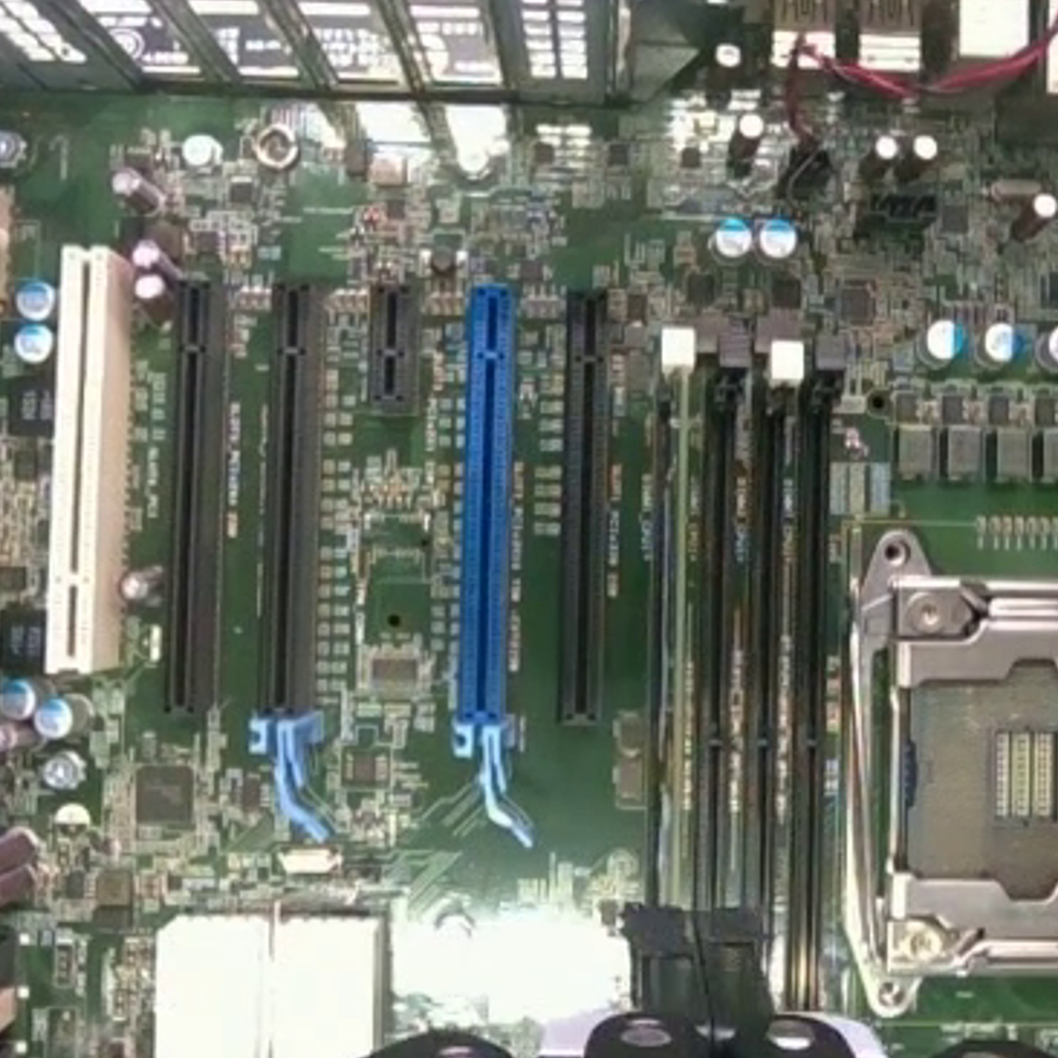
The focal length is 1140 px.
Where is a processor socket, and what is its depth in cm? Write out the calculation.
Position in the image: (1027, 813)
Opposite edges: (1033, 582), (1033, 972)
Size in the image = 972 − 582 = 390 px
Physical size ≈ 8.2 cm
Depth = focal length × physical size ÷ size in the image = 1140 × 8.2 ÷ 390 = 24.0 cm
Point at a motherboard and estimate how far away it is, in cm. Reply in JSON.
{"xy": [865, 524], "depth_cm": 24.6}
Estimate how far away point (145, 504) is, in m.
0.241
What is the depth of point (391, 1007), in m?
0.239
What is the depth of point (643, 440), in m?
0.245
